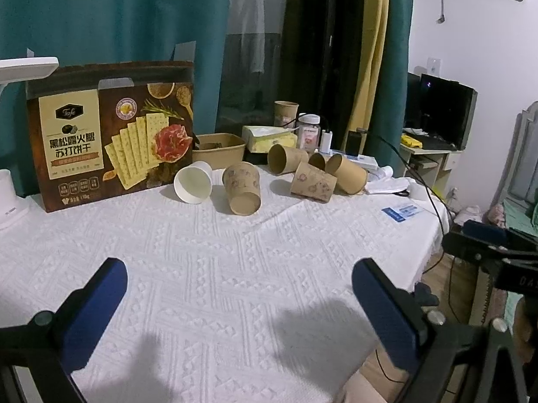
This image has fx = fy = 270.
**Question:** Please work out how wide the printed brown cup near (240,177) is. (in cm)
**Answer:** 5.8cm.

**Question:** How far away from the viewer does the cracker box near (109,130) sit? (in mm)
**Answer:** 439mm.

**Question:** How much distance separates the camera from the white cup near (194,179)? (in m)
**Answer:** 0.494m.

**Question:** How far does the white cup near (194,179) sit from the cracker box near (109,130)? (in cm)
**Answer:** 18.4cm.

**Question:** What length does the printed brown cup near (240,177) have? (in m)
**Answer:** 0.101m.

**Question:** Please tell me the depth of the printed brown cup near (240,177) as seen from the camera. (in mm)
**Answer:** 479mm.

